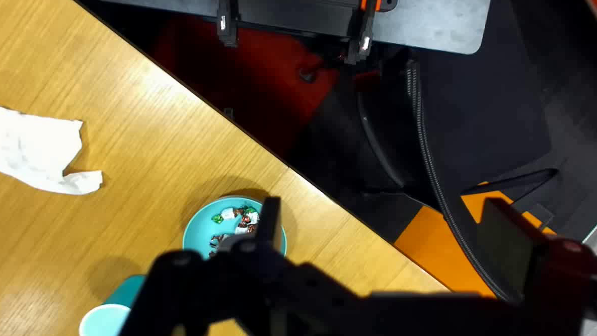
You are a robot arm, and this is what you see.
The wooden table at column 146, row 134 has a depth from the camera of 608 mm.
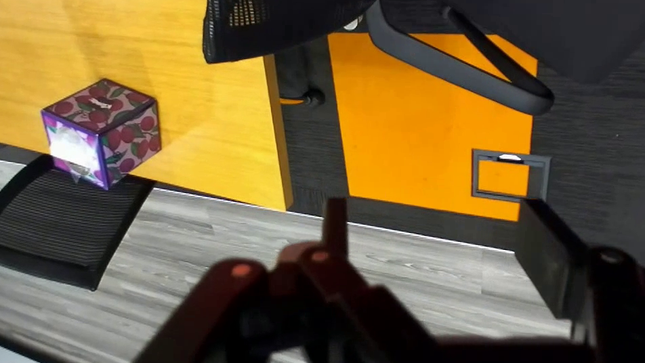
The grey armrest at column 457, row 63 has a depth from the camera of 734 mm.
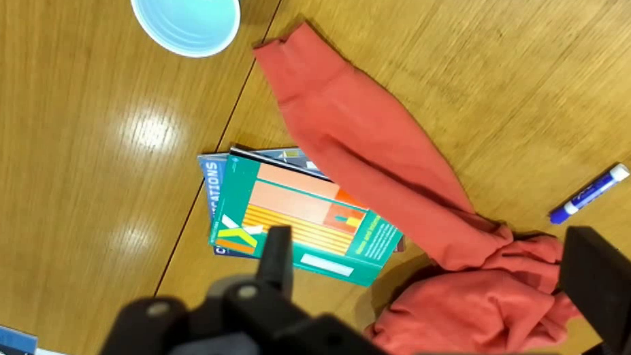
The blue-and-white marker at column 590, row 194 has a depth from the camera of 668 mm.
